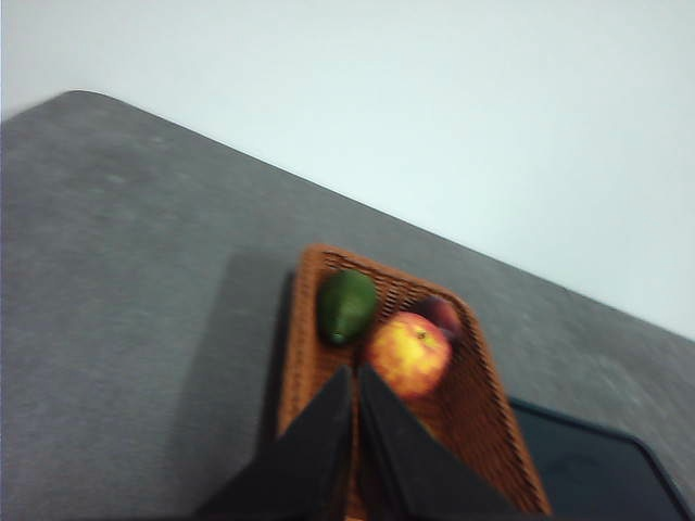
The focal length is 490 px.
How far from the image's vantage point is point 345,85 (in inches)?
27.15

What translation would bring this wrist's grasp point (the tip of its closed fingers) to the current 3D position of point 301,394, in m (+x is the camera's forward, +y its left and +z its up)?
(0.194, 0.036, -0.056)

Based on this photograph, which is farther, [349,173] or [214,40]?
[349,173]

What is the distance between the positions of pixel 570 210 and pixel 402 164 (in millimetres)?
300

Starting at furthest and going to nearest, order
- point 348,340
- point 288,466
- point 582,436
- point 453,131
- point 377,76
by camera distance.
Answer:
point 453,131 → point 377,76 → point 582,436 → point 348,340 → point 288,466

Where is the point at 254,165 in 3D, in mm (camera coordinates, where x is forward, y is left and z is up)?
(726, 149, 141)

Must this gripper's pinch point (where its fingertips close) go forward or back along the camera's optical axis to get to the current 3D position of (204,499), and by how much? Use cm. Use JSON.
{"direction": "forward", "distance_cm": 18.0}

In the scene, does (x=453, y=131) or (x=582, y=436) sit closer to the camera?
(x=582, y=436)

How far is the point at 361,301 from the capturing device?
0.441 metres

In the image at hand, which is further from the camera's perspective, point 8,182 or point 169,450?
point 8,182

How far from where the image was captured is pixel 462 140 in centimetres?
74.5

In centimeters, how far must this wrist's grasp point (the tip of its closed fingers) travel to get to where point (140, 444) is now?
24.8

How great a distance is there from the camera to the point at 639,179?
2.622 feet

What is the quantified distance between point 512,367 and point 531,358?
0.055 meters

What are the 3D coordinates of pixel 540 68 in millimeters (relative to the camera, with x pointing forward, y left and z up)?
(692, -257, 269)

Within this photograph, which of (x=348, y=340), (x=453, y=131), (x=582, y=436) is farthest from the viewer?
(x=453, y=131)

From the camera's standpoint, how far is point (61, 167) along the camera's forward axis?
1.665 feet

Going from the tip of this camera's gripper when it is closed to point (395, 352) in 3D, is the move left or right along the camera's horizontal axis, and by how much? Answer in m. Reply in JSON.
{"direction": "right", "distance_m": 0.031}

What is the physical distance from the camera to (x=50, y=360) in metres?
0.329

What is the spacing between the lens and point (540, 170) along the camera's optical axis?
0.781 m

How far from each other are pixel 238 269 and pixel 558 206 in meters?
0.565

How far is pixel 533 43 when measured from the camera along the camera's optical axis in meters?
0.673

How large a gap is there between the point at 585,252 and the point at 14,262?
835 millimetres

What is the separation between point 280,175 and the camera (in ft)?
2.440

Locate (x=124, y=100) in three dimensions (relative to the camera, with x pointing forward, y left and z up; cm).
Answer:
(69.0, 32.2, 22.4)

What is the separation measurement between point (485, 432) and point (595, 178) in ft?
1.813

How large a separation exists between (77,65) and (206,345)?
487 millimetres
